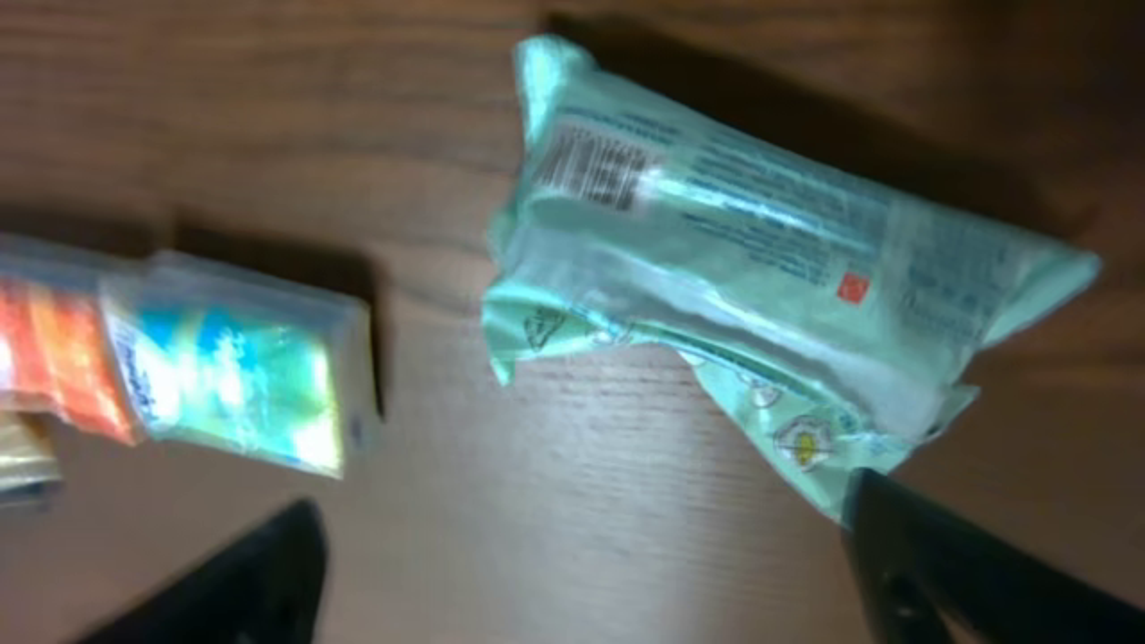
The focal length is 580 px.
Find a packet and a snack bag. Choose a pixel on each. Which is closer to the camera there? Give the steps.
Packet: at (240, 342), depth ≈ 16.3 cm
Snack bag: at (58, 372), depth ≈ 18.4 cm
Depths: 16.3 < 18.4
Answer: packet
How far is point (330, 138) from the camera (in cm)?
15.8
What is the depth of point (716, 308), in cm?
12.0
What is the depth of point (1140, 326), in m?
0.14
